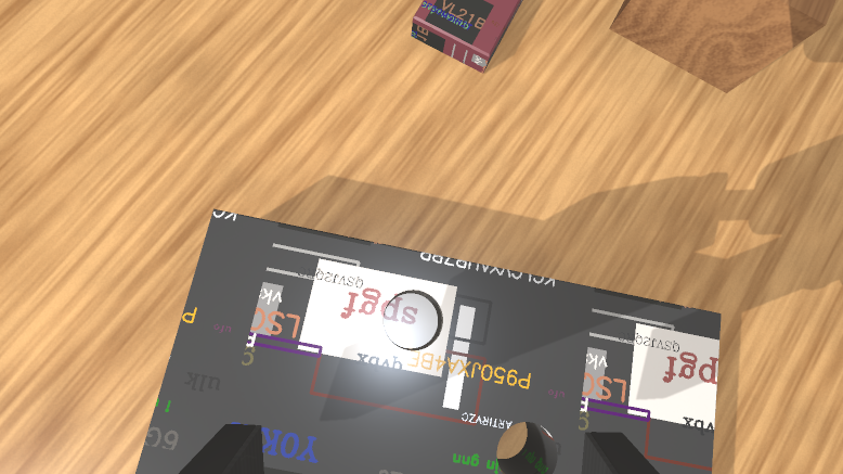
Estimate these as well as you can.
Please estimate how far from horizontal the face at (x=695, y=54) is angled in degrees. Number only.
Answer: 90
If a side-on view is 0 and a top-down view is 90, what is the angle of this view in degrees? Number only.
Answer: 76
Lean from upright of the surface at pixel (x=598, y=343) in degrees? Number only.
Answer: 90
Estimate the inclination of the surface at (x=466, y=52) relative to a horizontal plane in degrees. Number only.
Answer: 89
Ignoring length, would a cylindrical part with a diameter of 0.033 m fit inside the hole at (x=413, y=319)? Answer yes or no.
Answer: no
